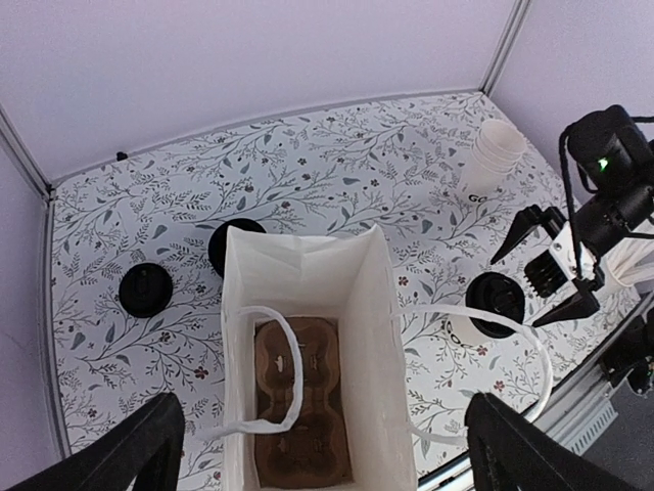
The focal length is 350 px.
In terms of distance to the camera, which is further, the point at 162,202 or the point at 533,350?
the point at 162,202

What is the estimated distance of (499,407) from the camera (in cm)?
7.8

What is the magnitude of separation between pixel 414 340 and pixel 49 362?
57.0 centimetres

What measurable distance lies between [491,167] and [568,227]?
0.28m

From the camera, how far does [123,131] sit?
594mm

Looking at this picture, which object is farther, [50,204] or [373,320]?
[50,204]

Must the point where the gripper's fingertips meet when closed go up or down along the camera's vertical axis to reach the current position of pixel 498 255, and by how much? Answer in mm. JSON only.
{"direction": "up", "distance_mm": 35}

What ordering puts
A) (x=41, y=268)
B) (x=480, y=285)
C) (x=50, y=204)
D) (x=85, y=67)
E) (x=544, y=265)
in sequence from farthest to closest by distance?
(x=50, y=204)
(x=41, y=268)
(x=85, y=67)
(x=480, y=285)
(x=544, y=265)

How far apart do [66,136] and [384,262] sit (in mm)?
657

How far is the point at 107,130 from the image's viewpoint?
57.6 cm

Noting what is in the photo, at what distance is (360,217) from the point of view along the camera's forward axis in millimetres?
591

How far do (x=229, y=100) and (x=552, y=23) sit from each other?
80.4 cm

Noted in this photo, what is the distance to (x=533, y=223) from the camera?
32.9 cm

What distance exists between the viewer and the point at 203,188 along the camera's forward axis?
1.947ft

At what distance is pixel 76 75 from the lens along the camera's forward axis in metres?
0.45

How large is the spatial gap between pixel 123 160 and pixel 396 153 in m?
0.56

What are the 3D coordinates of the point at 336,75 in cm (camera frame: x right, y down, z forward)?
(2.8, -36.1, 70.4)

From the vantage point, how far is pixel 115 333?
442 mm

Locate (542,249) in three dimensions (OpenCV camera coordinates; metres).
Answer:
(0.432, 0.017, 0.598)

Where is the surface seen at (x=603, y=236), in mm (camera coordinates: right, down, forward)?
(280, -4, 272)

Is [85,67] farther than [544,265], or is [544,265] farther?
[85,67]

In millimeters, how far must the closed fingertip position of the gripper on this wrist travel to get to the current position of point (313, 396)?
331

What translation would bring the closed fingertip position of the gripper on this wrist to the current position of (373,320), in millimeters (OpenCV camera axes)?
(40, 13, 183)

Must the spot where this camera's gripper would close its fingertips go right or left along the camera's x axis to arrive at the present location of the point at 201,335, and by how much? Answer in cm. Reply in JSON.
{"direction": "left", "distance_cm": 17.3}

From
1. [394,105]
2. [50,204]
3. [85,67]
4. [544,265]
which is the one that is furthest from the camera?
[394,105]

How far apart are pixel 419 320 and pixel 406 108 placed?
0.51m

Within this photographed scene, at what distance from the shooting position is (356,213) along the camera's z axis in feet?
1.95
